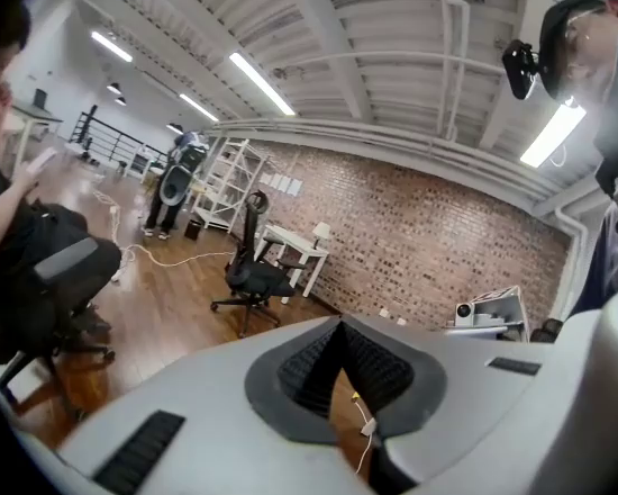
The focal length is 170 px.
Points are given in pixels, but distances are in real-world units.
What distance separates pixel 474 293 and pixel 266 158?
14.084 feet

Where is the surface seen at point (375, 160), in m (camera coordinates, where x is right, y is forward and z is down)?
(0.977, 2.179, -1.300)

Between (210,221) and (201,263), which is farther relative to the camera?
(210,221)

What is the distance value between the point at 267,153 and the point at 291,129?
793 millimetres

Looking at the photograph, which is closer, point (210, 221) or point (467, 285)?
point (467, 285)

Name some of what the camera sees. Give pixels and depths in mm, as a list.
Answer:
- office chair [248,277]: 1219 mm

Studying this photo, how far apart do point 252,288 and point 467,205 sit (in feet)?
8.28

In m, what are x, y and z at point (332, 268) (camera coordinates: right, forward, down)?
(0.320, 2.362, 0.296)

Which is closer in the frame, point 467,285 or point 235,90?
point 467,285

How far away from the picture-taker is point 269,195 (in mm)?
3152

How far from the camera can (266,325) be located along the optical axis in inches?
60.47

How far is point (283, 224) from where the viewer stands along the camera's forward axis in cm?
287.7

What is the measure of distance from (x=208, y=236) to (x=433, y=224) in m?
3.45

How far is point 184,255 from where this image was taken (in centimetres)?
189.8

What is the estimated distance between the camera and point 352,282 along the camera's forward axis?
2.20 meters

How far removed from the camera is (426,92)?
1112mm

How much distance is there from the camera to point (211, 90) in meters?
2.81

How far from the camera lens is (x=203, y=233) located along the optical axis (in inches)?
111.93
